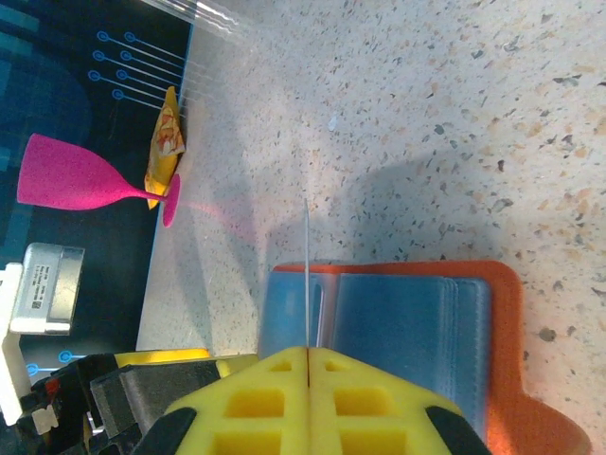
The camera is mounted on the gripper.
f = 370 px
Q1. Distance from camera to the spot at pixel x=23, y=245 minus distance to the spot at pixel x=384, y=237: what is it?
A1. By about 39.6 cm.

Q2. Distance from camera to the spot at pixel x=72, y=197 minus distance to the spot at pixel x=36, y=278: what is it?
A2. By about 26.3 cm.

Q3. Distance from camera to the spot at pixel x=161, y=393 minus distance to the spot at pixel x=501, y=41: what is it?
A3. By about 2.5 cm.

